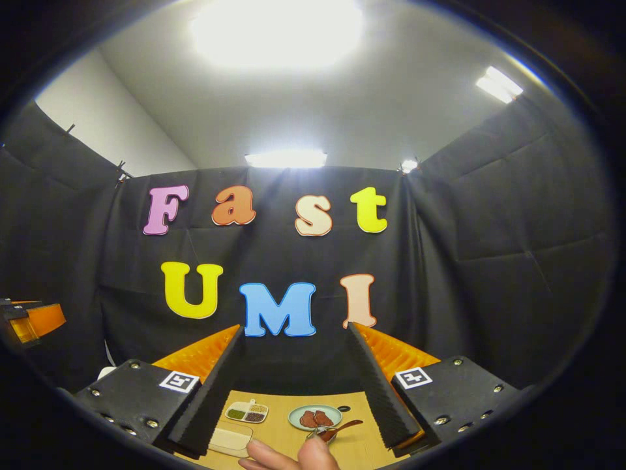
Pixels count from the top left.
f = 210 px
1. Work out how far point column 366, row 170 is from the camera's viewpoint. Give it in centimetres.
I'd estimate 113.2 cm.
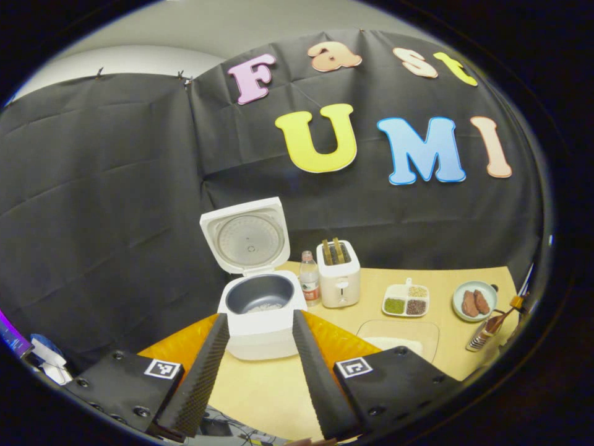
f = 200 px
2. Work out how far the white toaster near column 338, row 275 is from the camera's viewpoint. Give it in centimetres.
I'd estimate 60.8 cm.
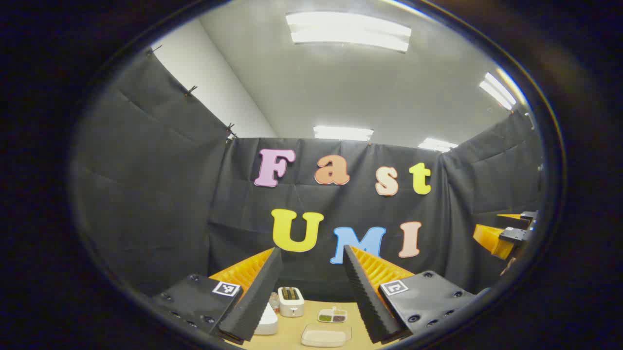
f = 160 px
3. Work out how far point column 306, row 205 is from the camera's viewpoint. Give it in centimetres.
I'd estimate 112.2 cm.
